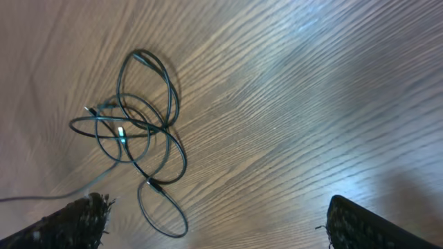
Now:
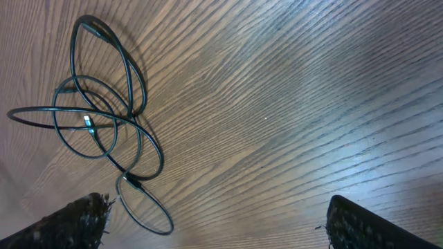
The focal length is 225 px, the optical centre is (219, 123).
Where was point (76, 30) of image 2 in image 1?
[127, 59]
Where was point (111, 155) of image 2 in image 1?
[137, 162]
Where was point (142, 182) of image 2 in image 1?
[164, 187]
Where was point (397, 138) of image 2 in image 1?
[369, 142]
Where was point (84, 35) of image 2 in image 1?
[132, 63]
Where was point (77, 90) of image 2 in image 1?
[118, 105]
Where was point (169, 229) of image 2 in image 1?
[183, 231]
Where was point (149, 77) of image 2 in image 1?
[182, 96]
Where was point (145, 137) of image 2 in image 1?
[173, 144]
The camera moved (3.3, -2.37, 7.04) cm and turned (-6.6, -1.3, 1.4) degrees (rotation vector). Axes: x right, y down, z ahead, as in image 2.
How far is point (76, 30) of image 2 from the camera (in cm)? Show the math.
Same point in image 1: (127, 59)
Lens distortion: small
With the camera's turn undone = (127, 59) rotated by (6.6, 1.3, -1.4) degrees = (127, 33)
Parallax in x = 127 - 76 = 51 px
Pixels from centre = 127 - 219 = -92 px
Depth = (focal length * move right - pixels from centre * move ahead) / parallax = (225 * 3.3 - (-92) * 7.04) / 51 = (742.5 - (-647.68)) / 51 = 1390.18 / 51 = 27.3 cm
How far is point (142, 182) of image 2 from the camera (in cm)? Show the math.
Same point in image 1: (164, 187)
Lens distortion: small
With the camera's turn undone = (164, 187) rotated by (6.6, 1.3, -1.4) degrees = (172, 161)
Parallax in x = 172 - 142 = 30 px
Pixels from centre = 172 - 219 = -47 px
Depth = (focal length * move right - pixels from centre * move ahead) / parallax = (225 * 3.3 - (-47) * 7.04) / 30 = (742.5 - (-330.88)) / 30 = 1073.38 / 30 = 35.8 cm
